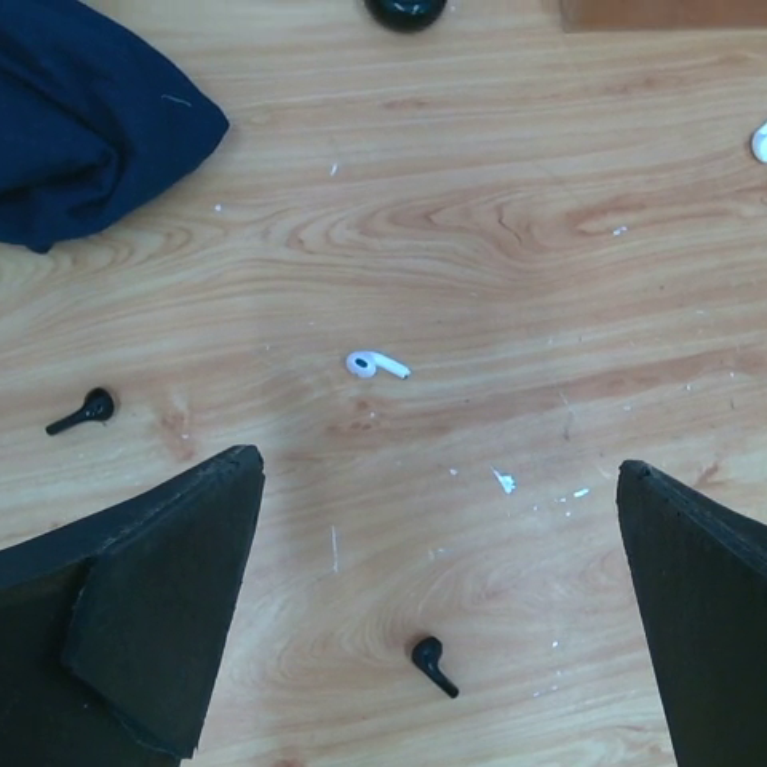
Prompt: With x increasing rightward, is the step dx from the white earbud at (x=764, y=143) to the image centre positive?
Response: No

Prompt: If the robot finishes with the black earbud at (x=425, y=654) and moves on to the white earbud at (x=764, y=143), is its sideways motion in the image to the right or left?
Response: Right

